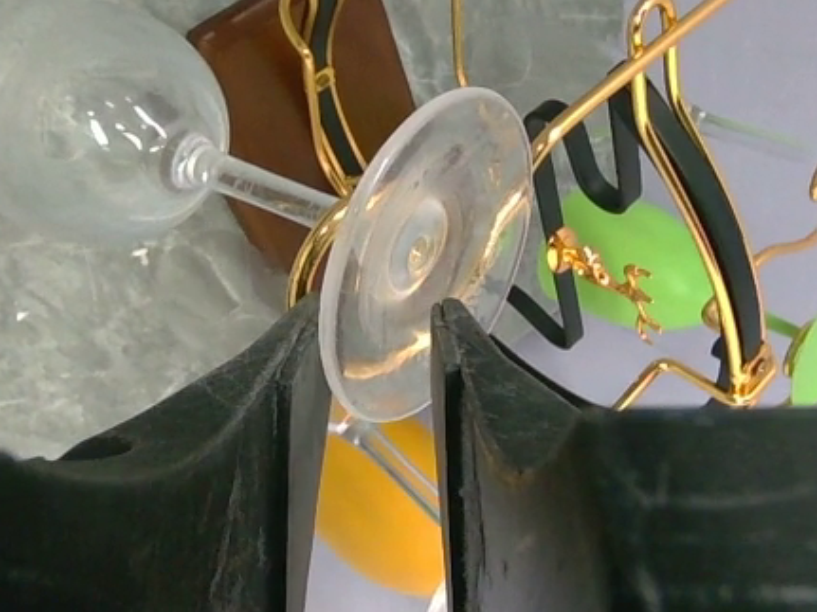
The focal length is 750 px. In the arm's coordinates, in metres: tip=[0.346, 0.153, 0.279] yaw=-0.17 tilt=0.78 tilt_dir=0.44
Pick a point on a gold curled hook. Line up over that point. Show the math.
Gold curled hook: at (317, 80)
Going straight down, the gripper lands at: (384, 294)
Offset right in the image ≈ 0.130 m (measured parallel to the ground, though from here the point appears left of the landing spot)
Offset up in the image ≈ -0.032 m (measured parallel to the ground, though from here the point appears above the landing spot)
Image right, in the arm's axes = (cos(yaw), sin(yaw)) = (cos(-0.17), sin(-0.17)) = (0.986, -0.169)
Image up, in the arm's axes = (-sin(yaw), cos(yaw)) = (0.169, 0.986)
Move = offset right · image right + offset up · image up = 0.130 · (0.986, -0.169) + (-0.032) · (0.169, 0.986) = (0.123, -0.054) m
Target = tip + move = (0.346, 0.153) + (0.123, -0.054) = (0.469, 0.099) m
Length of the move = √(0.123² + (-0.054)²) = 0.134 m
Lined up before moving (within 0.02 m)? 0.134 ≥ 0.02, so no
